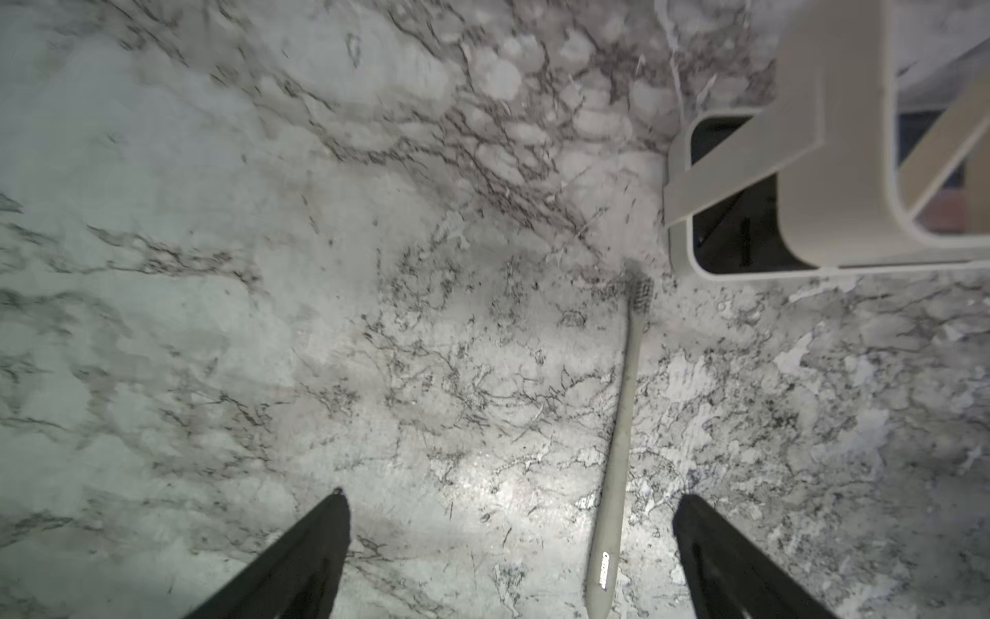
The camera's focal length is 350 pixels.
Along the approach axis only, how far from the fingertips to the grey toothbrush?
Looks like 58mm.
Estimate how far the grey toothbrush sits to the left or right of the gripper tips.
For the grey toothbrush: 56mm to the right.
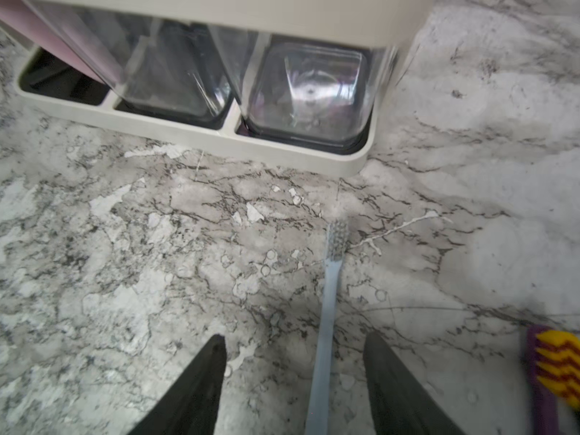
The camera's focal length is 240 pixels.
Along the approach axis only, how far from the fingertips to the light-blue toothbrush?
Looks like 53mm.
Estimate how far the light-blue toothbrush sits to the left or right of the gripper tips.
For the light-blue toothbrush: 22mm to the right.
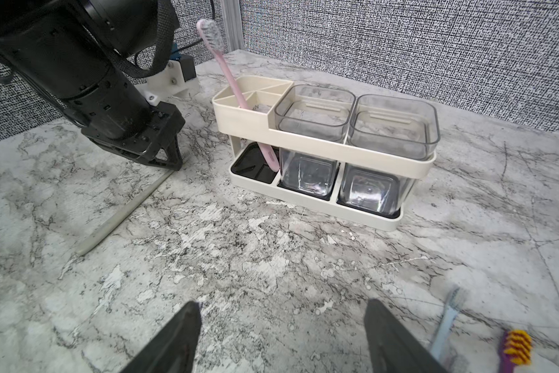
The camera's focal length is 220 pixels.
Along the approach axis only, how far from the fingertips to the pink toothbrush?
Looks like 151mm.
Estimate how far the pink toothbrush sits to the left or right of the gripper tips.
For the pink toothbrush: 62mm to the left.
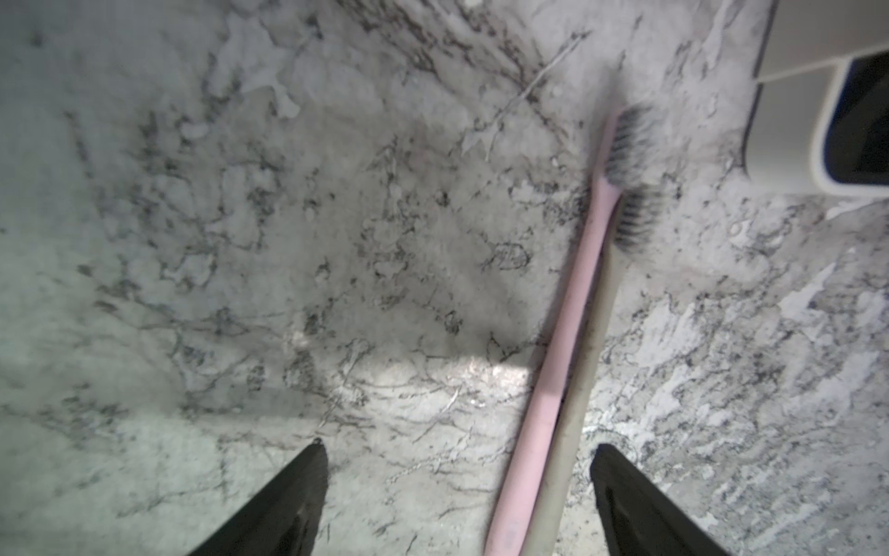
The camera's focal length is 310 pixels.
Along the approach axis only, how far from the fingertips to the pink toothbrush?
Looks like 10mm.
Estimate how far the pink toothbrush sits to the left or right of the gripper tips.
For the pink toothbrush: 23mm to the right.
